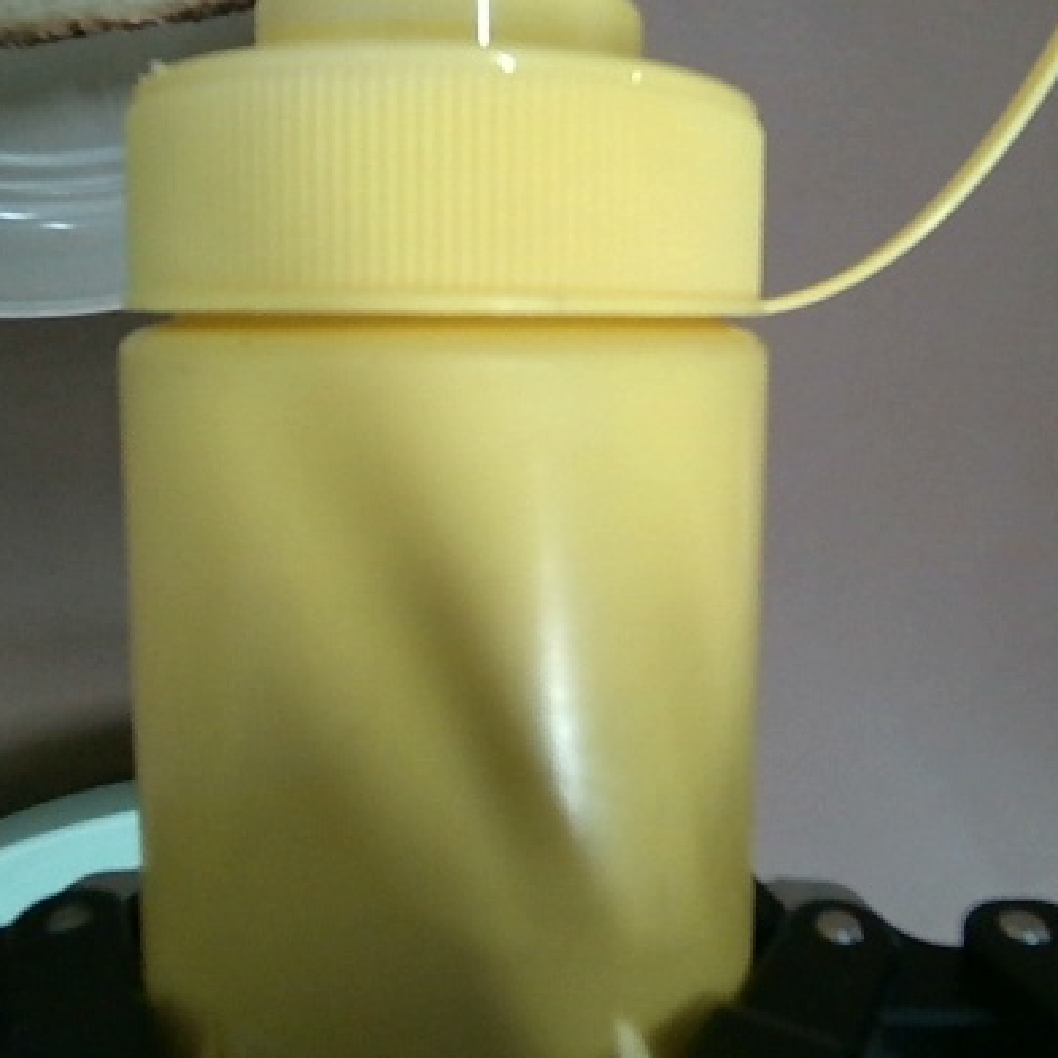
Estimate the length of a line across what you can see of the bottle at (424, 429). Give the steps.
Physical size ≈ 5.6 cm
Opposite edges: (122, 429), (762, 429)
Size in the image = 762 − 122 = 640 px
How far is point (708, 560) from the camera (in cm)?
8.9
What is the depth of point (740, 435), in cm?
9.2
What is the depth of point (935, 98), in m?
0.26
